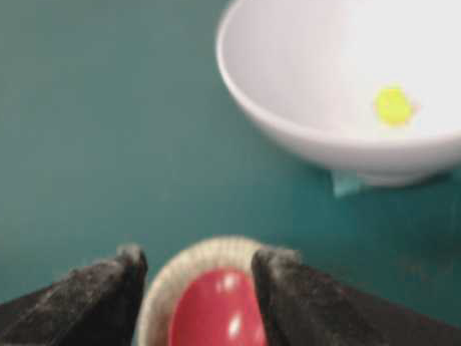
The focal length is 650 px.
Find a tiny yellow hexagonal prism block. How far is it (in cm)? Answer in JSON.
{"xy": [391, 105], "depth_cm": 31.0}
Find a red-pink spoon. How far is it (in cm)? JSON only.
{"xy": [216, 345], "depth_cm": 24.5}
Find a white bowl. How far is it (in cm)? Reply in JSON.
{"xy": [314, 84], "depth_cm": 33.9}
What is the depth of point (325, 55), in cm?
34.4
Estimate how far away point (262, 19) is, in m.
0.328
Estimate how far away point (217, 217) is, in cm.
32.2
